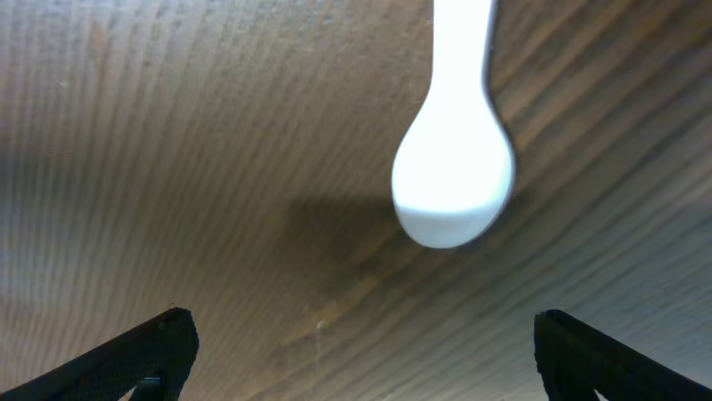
<question>At which pixel can you see a white plastic spoon, and how far away, in cm? It may not be in the frame, in which case answer "NOT_FOUND".</question>
<answer>(455,183), 11 centimeters</answer>
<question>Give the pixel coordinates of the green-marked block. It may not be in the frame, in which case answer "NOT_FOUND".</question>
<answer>NOT_FOUND</answer>
